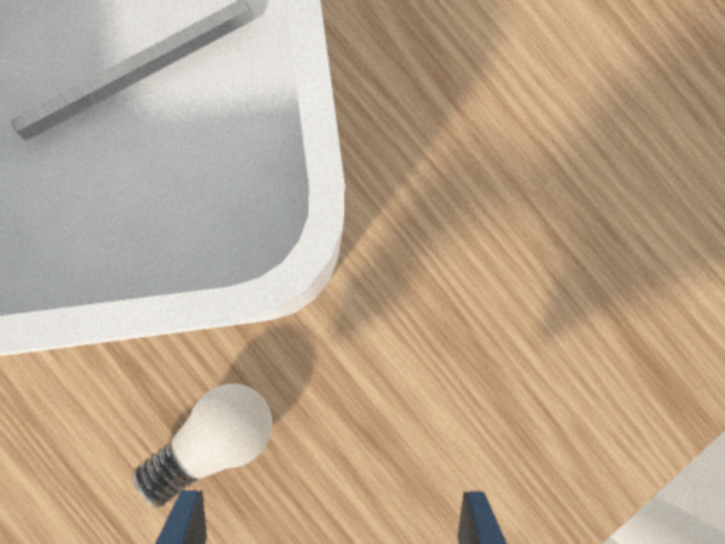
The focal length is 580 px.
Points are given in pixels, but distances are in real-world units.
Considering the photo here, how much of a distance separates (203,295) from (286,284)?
0.055ft

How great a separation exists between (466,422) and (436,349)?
0.03 meters

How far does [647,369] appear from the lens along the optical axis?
187mm

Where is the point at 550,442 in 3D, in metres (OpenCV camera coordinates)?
(0.060, 0.054, 0.183)

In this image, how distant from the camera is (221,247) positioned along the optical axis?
179 mm

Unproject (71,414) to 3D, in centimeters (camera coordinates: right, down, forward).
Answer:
(-8.9, 4.3, 17.6)

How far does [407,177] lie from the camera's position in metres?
0.19

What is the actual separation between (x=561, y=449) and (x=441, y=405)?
1.61 inches

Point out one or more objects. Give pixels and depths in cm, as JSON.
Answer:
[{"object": "bin", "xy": [164, 173], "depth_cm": 18.0}, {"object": "bulb", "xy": [207, 442], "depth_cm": 15.6}]

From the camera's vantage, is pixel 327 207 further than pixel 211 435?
No

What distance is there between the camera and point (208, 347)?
17.9cm

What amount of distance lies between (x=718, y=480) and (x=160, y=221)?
49.52 inches

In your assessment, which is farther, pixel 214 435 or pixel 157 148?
pixel 157 148

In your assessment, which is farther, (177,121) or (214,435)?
(177,121)

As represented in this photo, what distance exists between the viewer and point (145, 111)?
0.593ft

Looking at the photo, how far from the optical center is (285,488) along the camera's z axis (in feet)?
0.58

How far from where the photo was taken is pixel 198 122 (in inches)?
7.15

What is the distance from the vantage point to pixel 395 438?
0.592 feet
